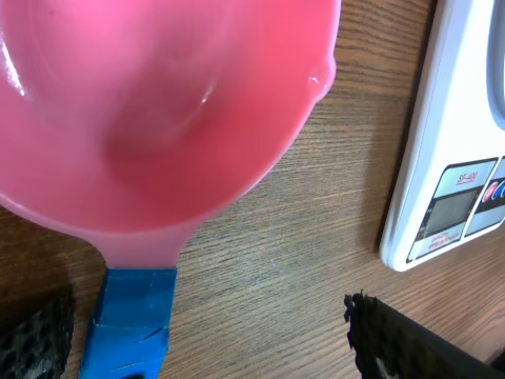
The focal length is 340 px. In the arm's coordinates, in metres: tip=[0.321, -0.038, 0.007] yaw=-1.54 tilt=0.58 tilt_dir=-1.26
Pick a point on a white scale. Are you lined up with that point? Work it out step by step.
White scale: pixel (482, 124)
Going straight down, the gripper lands at: (174, 270)
Offset right in the image: about 0.158 m
Offset up in the image: about 0.044 m
Image right, in the arm's axes = (cos(yaw), sin(yaw)) = (cos(-1.54), sin(-1.54)) = (0.031, -1.000)
Image up, in the arm's axes = (-sin(yaw), cos(yaw)) = (1.000, 0.031)
Move = offset right * image right + offset up * image up = 0.158 * (0.031, -1.000) + 0.044 * (1.000, 0.031) = (0.049, -0.157) m
Target = tip + move = (0.321, -0.038) + (0.049, -0.157) = (0.370, -0.195) m
Length of the move = sqrt(0.049^2 + (-0.157)^2) = 0.164 m
Lined up (within 0.02 m)? 0.164 >= 0.02, so no
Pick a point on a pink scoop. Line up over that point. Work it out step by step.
Pink scoop: pixel (113, 110)
Going straight down, the gripper lands at: (174, 270)
Offset right in the image: about -0.017 m
Offset up in the image: about 0.055 m
Image right, in the arm's axes = (cos(yaw), sin(yaw)) = (cos(-1.54), sin(-1.54)) = (0.031, -1.000)
Image up, in the arm's axes = (-sin(yaw), cos(yaw)) = (1.000, 0.031)
Move = offset right * image right + offset up * image up = -0.017 * (0.031, -1.000) + 0.055 * (1.000, 0.031) = (0.054, 0.019) m
Target = tip + move = (0.321, -0.038) + (0.054, 0.019) = (0.375, -0.019) m
Length of the move = sqrt(0.054^2 + 0.019^2) = 0.057 m
Lined up to begin with (within 0.02 m)? 0.057 >= 0.02, so no
